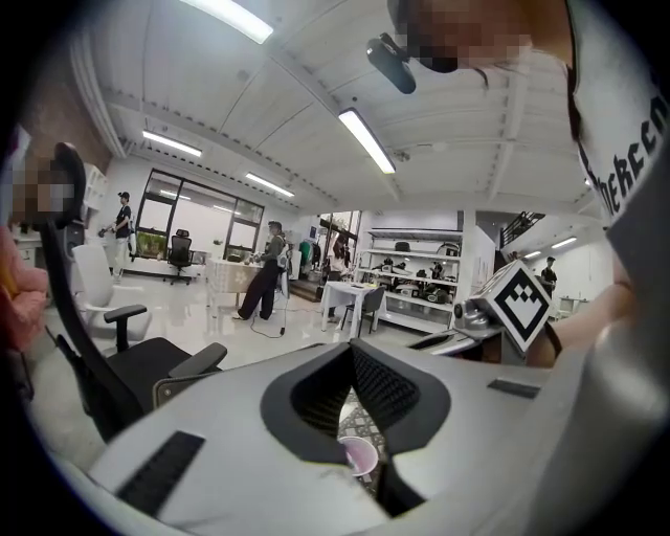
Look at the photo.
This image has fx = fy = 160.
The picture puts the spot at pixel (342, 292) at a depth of 7.5 ft.
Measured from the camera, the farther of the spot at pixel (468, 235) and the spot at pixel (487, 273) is the spot at pixel (487, 273).
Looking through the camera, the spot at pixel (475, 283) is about 12.0 ft away.
